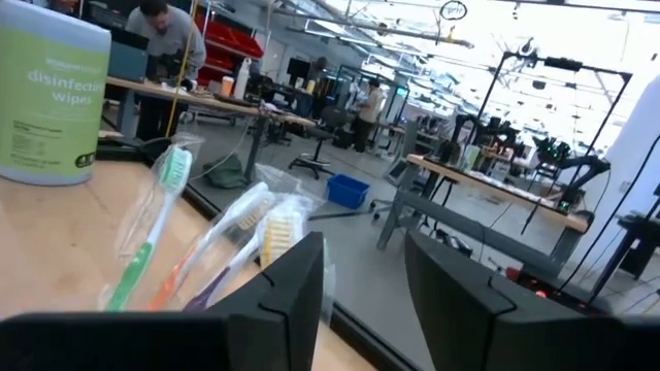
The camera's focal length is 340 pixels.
depth reading for the spot at pixel column 398, row 63: 17.3 ft
the spot at pixel column 359, row 274 camera distance: 7.3 ft
the spot at pixel column 301, row 329 depth from viewpoint: 0.2 ft
